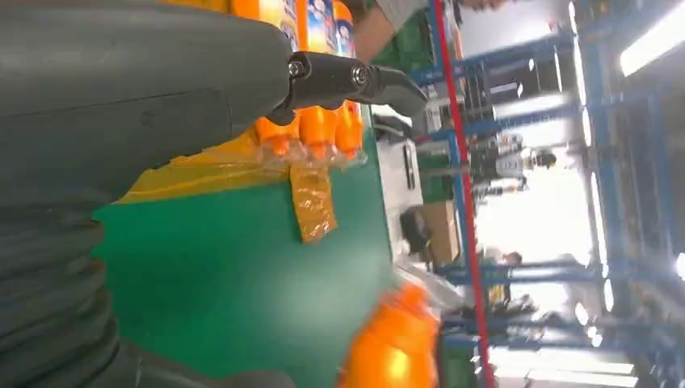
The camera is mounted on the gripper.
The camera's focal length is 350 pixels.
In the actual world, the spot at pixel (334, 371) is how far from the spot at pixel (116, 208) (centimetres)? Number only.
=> 42.1
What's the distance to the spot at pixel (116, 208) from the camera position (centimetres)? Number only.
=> 27.3
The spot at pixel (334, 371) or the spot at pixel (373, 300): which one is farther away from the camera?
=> spot at pixel (373, 300)
